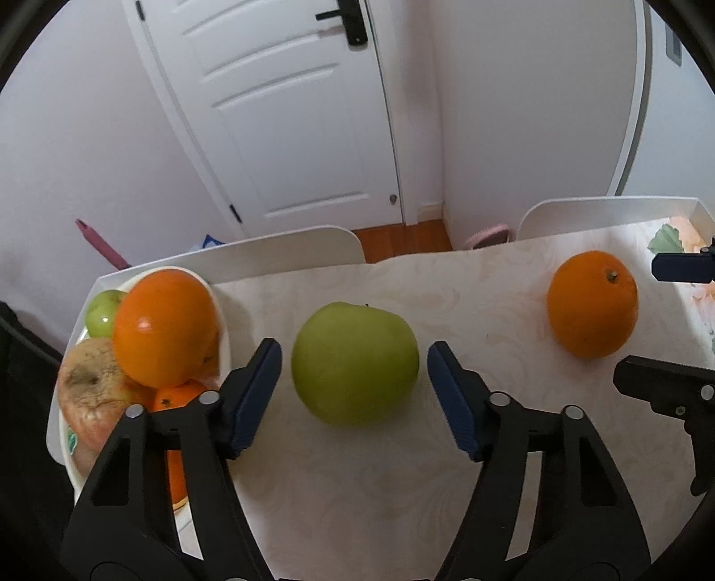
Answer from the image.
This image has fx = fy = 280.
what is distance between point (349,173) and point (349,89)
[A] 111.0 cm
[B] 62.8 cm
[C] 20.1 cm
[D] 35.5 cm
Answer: D
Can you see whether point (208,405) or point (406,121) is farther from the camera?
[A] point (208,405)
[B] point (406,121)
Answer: B
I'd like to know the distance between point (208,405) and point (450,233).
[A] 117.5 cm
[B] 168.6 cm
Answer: A
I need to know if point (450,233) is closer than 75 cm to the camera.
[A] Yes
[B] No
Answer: B
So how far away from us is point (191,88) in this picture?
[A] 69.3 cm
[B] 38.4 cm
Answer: A
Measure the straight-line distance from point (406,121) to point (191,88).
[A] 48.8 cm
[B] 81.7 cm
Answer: B
